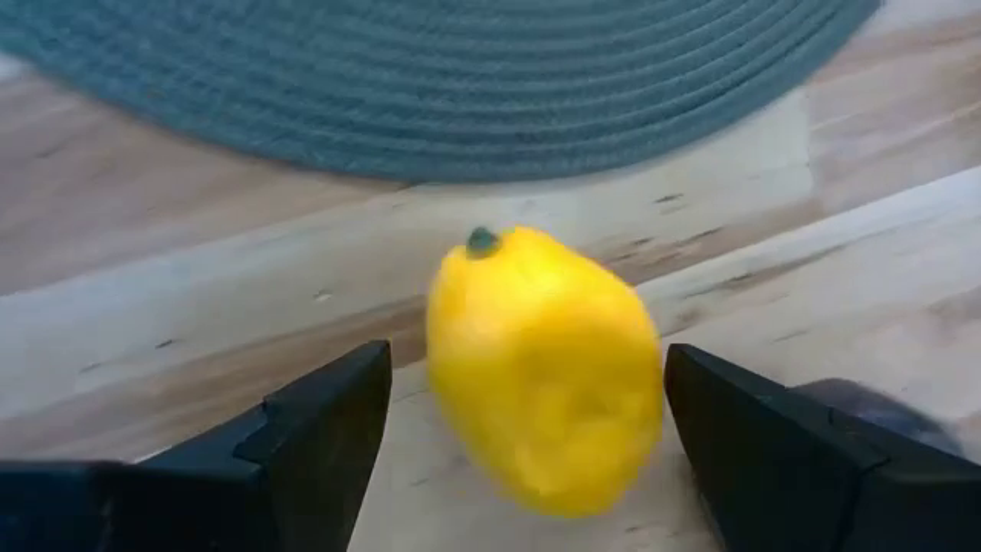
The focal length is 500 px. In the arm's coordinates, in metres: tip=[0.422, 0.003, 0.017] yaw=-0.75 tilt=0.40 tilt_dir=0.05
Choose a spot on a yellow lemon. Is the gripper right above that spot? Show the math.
Yellow lemon: pixel (546, 368)
Spot straight below the gripper: (540, 367)
Offset right in the image: about -0.001 m
Offset up in the image: about 0.001 m
Image right, in the arm's axes = (cos(yaw), sin(yaw)) = (cos(-0.75), sin(-0.75)) = (0.732, -0.682)
Image up, in the arm's axes = (-sin(yaw), cos(yaw)) = (0.682, 0.732)
Move = offset right * image right + offset up * image up = -0.001 * (0.732, -0.682) + 0.001 * (0.682, 0.732) = (0.000, 0.001) m
Target = tip + move = (0.422, 0.003) + (0.000, 0.001) = (0.422, 0.004) m
Distance to move = sqrt(0.000^2 + 0.001^2) = 0.001 m
Lined up (within 0.02 m)? 0.001 < 0.02, so yes
